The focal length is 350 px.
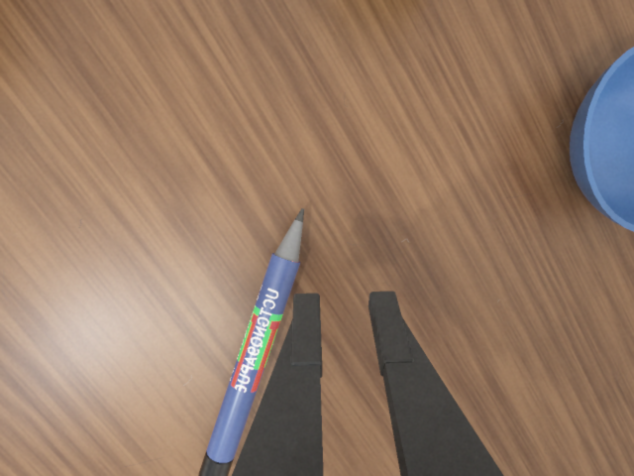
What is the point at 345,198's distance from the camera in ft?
0.571

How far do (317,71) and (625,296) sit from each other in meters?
0.225

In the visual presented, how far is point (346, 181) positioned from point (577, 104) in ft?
0.454

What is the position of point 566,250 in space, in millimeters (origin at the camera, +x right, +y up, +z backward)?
(144, -7, -201)

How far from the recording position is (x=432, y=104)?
17.7cm

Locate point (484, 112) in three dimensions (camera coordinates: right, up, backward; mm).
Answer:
(88, 66, -183)

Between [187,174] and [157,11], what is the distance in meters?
0.069

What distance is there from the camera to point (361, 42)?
0.167 metres

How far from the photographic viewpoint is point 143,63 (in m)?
0.151

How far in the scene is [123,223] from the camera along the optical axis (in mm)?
156

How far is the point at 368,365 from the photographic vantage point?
0.610 ft

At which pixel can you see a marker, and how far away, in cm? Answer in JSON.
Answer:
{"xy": [254, 353], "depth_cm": 15.9}

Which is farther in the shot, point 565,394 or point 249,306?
point 565,394

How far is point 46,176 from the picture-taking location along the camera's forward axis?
0.488 ft

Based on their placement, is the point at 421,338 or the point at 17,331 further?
the point at 421,338

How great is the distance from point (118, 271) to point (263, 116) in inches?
3.81

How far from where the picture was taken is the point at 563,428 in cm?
21.5

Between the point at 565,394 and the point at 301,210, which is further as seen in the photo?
the point at 565,394
